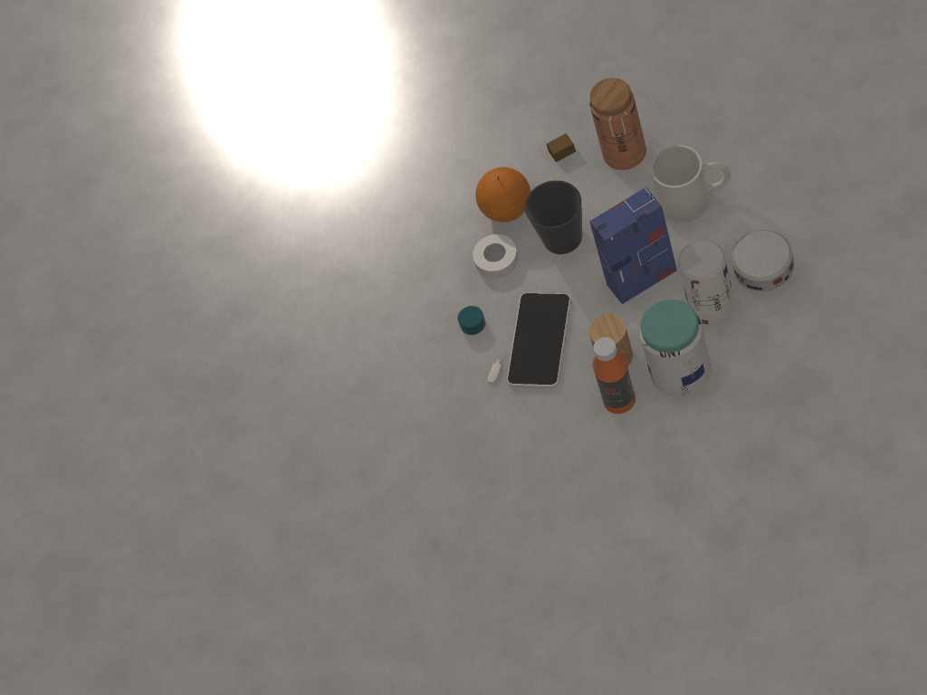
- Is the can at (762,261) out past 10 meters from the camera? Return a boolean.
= false
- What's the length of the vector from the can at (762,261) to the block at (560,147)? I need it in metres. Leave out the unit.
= 0.37
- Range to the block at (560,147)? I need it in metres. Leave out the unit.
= 4.77
